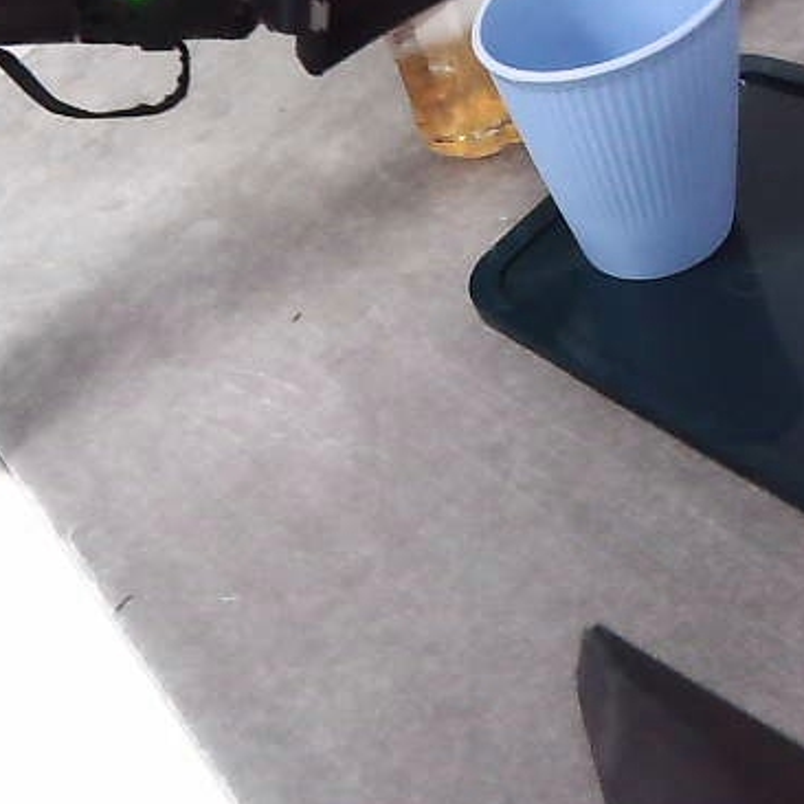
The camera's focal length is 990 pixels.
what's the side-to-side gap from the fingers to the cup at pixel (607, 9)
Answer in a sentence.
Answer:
It's 4.7 inches to the right.
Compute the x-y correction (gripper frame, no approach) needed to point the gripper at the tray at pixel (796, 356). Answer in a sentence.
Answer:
Move 6.8 inches to the right and 1.0 inches down.
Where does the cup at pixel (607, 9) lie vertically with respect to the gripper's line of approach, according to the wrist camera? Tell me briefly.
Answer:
Looks like 3.2 inches up.
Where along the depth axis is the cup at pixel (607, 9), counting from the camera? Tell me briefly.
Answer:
Close to 13.9 inches.
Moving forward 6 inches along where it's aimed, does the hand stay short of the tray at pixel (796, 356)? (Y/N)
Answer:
Y
